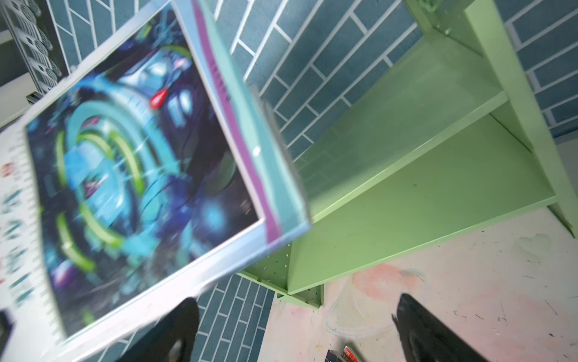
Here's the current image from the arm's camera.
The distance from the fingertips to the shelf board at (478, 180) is 33.1 centimetres.
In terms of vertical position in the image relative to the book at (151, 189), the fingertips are further down.
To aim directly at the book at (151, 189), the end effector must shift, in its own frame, up.
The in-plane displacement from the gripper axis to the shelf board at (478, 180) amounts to 26.1 centimetres to the right and 3.1 centimetres down.
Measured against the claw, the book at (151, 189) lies left.
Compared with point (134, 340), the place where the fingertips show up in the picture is higher.
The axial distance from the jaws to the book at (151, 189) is 5.9 centimetres.
